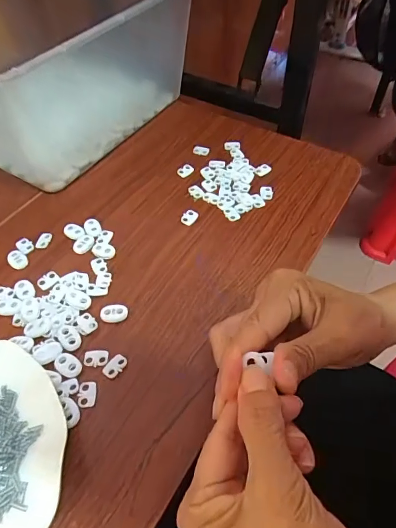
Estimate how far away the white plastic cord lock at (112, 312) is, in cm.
32.9
